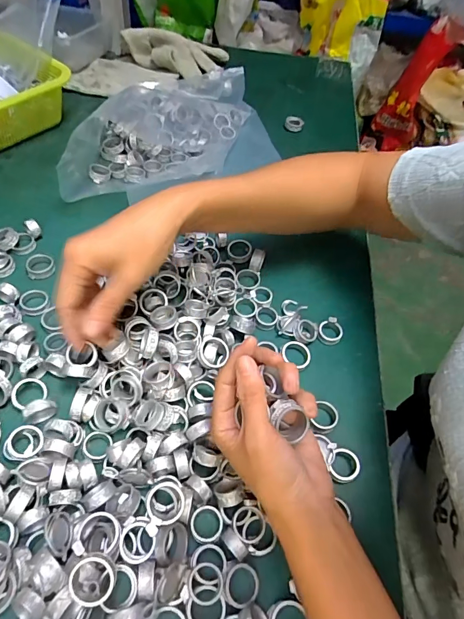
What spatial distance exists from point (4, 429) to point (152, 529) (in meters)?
0.15

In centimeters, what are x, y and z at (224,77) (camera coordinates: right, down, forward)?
(-1.3, -38.4, 65.3)

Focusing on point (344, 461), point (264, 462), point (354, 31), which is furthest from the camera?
point (354, 31)

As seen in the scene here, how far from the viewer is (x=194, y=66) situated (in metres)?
0.69

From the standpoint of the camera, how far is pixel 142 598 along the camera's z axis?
251mm

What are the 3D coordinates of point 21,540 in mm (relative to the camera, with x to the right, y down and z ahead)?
(-144, 158, 270)

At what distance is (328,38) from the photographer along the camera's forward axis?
1369 millimetres

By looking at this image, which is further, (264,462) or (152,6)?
(152,6)

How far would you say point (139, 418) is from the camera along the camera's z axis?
31.0cm

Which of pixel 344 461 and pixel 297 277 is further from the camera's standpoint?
pixel 297 277

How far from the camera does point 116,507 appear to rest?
283mm

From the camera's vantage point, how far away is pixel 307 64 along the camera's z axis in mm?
758

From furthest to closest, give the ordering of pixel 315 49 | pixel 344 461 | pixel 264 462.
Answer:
pixel 315 49, pixel 344 461, pixel 264 462

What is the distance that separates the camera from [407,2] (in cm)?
146.8

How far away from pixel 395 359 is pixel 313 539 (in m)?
1.24

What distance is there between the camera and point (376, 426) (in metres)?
0.35

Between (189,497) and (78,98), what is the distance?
626 mm

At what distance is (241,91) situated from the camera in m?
0.66

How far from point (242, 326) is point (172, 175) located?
0.854ft

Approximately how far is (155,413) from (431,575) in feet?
0.89

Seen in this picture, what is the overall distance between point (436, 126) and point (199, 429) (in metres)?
1.79

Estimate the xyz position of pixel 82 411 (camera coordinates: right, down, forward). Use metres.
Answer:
(-0.120, 0.081, 0.316)

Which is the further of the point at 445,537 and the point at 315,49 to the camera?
the point at 315,49
